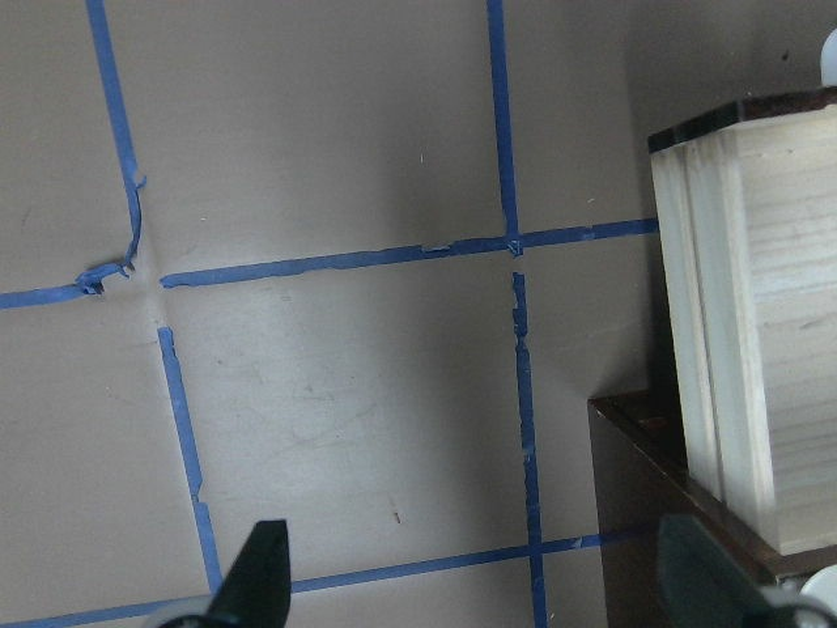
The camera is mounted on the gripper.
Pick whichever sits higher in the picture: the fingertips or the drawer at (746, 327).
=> the drawer at (746, 327)
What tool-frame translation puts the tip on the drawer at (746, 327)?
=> 0.130 meters right, then 0.040 meters up, then 0.115 meters forward
